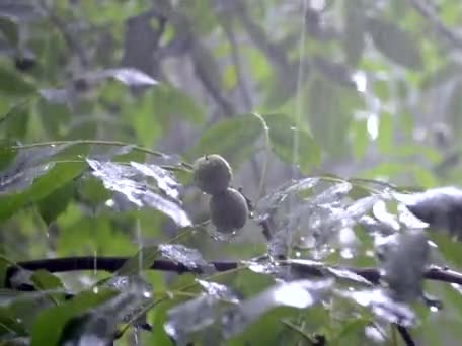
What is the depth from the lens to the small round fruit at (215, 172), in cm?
185.5
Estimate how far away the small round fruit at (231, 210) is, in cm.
185.2
